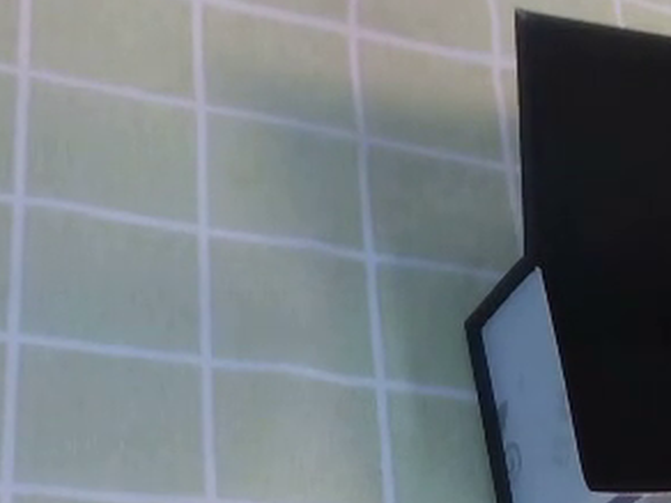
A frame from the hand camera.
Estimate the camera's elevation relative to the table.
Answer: ~293mm.
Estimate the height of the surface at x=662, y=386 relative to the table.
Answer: ~38mm.
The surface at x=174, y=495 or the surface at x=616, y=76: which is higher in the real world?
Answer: The surface at x=616, y=76.
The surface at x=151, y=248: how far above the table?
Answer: ~0mm.
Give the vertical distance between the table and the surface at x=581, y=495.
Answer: ~32mm.
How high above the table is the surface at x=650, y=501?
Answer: ~33mm.
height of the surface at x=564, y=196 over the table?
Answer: ~43mm.
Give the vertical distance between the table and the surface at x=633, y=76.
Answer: ~52mm.
